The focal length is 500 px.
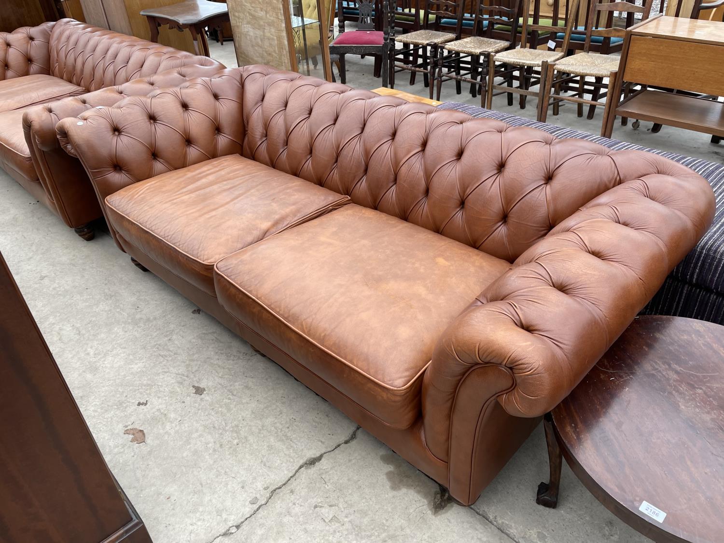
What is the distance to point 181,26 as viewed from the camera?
3480 millimetres

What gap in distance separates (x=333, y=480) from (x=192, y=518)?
1.30 feet

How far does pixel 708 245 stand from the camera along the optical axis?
5.06 ft

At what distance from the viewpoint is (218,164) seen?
7.52ft

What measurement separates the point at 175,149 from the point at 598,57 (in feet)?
9.38

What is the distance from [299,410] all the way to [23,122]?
1836 mm

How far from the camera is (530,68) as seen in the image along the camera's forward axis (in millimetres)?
4348

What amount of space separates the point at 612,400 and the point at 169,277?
168 centimetres

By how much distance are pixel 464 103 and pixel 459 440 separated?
3.75 meters

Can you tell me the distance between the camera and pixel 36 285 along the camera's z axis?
2.36 meters

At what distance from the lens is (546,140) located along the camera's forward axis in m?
1.59

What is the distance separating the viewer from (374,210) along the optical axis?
195 cm

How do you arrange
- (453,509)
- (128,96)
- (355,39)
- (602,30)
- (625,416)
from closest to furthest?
(625,416) < (453,509) < (128,96) < (602,30) < (355,39)

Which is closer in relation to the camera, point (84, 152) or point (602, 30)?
point (84, 152)

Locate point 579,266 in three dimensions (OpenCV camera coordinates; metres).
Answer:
(0.46, -0.01, 1.06)

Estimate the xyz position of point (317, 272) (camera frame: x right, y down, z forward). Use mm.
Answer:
(-136, 4, 1524)

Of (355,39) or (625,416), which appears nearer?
(625,416)

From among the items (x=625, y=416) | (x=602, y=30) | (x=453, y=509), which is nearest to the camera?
(x=625, y=416)

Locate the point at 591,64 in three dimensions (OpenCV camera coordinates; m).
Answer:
(1.50, -1.35, 3.28)

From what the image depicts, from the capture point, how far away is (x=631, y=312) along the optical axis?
1052 mm

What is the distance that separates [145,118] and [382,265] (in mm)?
1387

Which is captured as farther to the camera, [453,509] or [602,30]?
[602,30]

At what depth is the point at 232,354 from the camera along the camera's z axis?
192cm
